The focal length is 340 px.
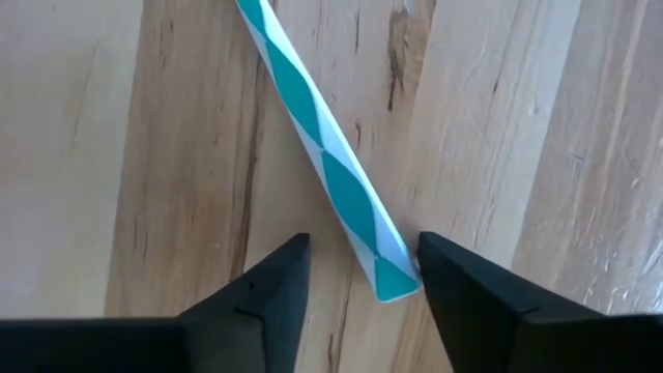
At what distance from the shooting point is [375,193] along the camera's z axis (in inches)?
4.36

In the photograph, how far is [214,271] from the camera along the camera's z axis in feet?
0.370

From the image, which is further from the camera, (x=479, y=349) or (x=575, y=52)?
(x=575, y=52)

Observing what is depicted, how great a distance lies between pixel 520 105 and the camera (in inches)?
4.25

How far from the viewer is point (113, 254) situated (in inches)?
4.38

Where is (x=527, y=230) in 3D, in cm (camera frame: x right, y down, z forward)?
(6.5, 1.5, 11.3)

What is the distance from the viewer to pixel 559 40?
4.16 inches

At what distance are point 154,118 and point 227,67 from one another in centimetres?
2.8

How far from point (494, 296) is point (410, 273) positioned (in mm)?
40

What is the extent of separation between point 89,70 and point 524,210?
0.485 ft

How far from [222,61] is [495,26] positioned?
0.087 meters

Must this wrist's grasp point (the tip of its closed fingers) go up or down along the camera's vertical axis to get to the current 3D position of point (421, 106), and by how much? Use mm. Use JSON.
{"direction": "up", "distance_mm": 44}

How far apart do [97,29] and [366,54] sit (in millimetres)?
83

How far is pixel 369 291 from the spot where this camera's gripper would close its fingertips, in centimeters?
1.9

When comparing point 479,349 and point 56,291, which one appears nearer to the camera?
point 479,349

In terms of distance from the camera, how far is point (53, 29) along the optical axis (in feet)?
0.335

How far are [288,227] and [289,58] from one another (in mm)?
53

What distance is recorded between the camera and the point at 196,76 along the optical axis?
4.12 inches

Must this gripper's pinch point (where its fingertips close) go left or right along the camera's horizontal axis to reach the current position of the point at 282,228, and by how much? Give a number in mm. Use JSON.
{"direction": "left", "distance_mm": 29}

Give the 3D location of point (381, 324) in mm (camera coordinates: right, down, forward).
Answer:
(15, 48, 116)

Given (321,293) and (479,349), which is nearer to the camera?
(479,349)

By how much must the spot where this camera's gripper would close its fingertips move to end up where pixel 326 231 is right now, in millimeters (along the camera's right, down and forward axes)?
(-14, -3, 3)

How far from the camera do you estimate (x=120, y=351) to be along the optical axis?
0.114 ft

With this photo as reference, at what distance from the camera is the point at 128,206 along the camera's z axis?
109mm

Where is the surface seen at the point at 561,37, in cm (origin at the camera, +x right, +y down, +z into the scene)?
(7.1, -4.7, 10.6)
